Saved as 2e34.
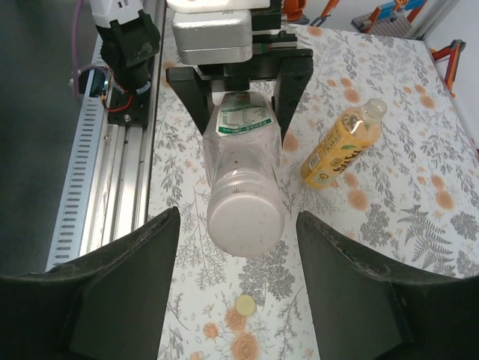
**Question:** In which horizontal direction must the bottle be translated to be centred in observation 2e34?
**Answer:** Left.

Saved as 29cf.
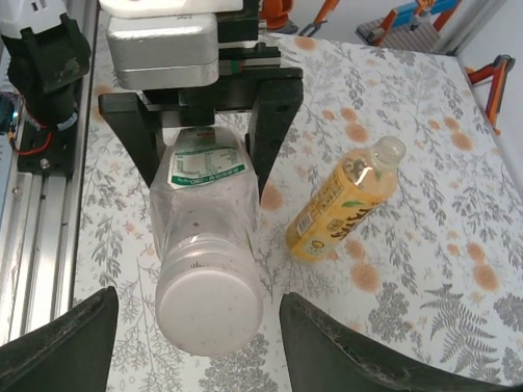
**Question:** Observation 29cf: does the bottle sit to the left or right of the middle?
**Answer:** Right.

